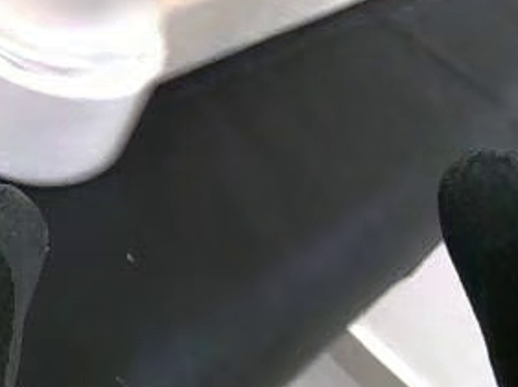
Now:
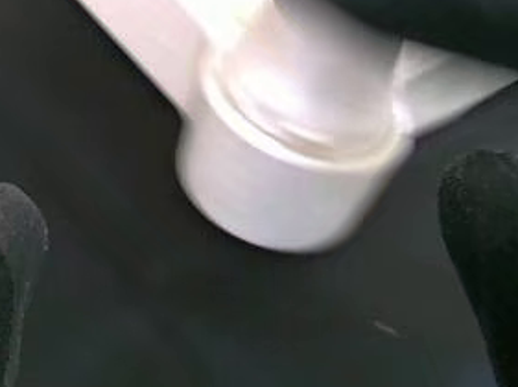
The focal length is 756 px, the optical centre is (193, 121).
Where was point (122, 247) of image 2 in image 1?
out of view
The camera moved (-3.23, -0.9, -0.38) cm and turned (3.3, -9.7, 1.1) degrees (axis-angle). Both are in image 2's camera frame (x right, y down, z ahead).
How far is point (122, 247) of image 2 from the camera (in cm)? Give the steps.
Same point in image 1: out of view, so can't triangulate
Depth ≈ 20.4 cm
